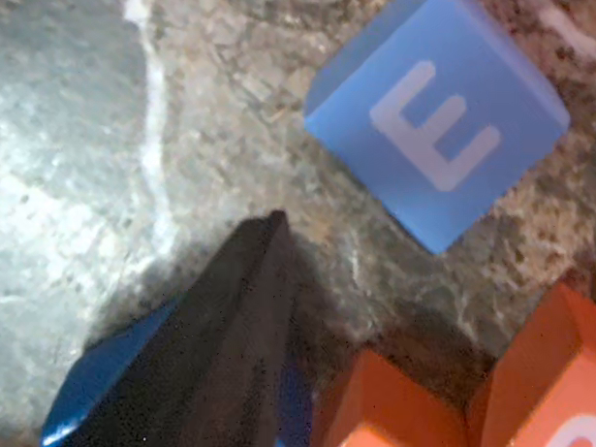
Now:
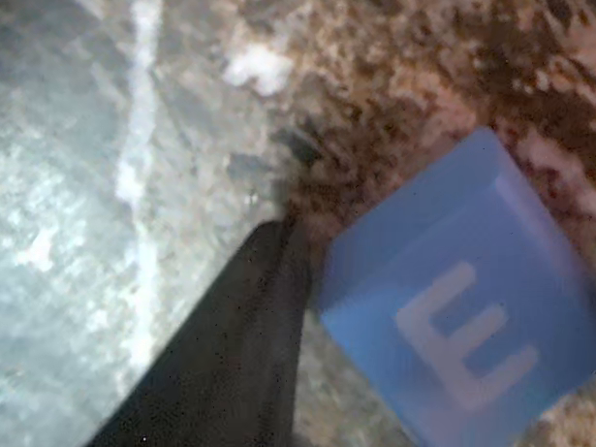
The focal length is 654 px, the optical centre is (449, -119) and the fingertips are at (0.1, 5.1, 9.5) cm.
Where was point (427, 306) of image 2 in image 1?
[397, 101]
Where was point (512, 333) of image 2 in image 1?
[473, 118]
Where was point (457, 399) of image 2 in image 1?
[432, 181]
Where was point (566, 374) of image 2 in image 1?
[525, 153]
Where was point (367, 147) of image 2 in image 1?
out of view
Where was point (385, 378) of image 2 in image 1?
[369, 171]
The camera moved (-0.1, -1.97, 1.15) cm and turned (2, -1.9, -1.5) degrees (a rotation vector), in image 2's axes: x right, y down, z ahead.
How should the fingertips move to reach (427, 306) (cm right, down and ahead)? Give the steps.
Same point in image 1: (397, 101)
Lens distortion: small
With the camera's turn undone = (397, 101) rotated by (-2, 1.9, 1.5) degrees = (412, 125)
Shift in y = 125 − 306 = -181 px
Pixels from centre = 125 − (-119) = 244 px
Depth = (focal length × move down − pixels from centre × move ahead) ÷ shift = (654 × (-1.97) − 244 × 1.15) ÷ (-181) = (-1288.38 − 280.6) ÷ (-181) = -1568.98 ÷ (-181) = 8.7 cm
Right of the camera ≈ -0.3 cm
Down from the camera ≈ 5.3 cm
From the fingertips = (right, down, depth) − fingertips = (-0.3, 5.3, 8.7) − (0.1, 5.1, 9.5) = (-0.4, 0.2, -0.8) cm
Between the fingers? yes
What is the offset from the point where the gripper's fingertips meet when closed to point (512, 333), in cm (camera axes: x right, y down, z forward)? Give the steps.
Same point in image 1: (473, 118)
Lens distortion: small
With the camera's turn undone = (473, 118) rotated by (-2, 1.9, 1.5) degrees = (489, 145)
Shift in y = 145 − 333 = -188 px
Pixels from centre = 145 − (-119) = 264 px
Depth = (focal length × move down − pixels from centre × move ahead) ÷ shift = (654 × (-1.97) − 264 × 1.15) ÷ (-188) = (-1288.38 − 303.6) ÷ (-188) = -1591.98 ÷ (-188) = 8.5 cm
Right of the camera ≈ 0.8 cm
Down from the camera ≈ 5.4 cm
From the fingertips = (right, down, depth) − fingertips = (0.8, 5.4, 8.5) − (0.1, 5.1, 9.5) = (0.7, 0.3, -1.0) cm
Between the fingers? yes
